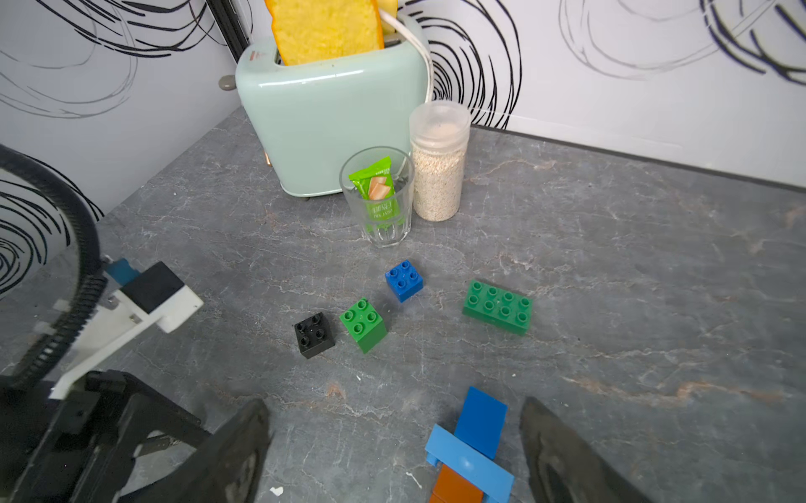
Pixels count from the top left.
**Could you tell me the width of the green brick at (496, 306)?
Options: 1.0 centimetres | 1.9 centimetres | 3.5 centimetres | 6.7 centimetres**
3.5 centimetres

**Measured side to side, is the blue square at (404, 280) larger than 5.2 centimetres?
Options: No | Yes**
No

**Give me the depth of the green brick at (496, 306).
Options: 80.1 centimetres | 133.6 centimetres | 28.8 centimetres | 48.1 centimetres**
28.8 centimetres

